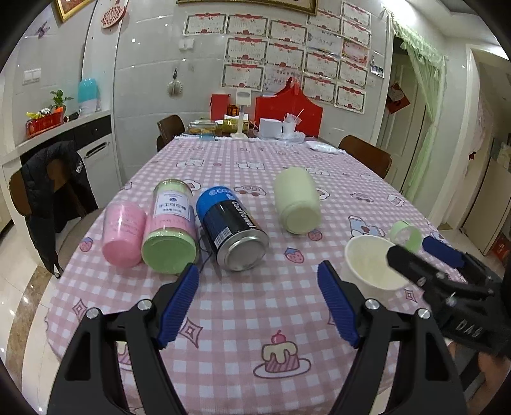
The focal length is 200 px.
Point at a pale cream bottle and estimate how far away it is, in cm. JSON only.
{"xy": [297, 201], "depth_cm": 27.9}
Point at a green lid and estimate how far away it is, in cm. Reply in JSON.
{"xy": [169, 253], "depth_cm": 19.9}
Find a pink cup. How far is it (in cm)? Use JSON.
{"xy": [122, 236], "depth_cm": 18.7}
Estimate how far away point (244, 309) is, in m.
0.195
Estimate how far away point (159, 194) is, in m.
0.250
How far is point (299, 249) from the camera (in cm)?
28.7
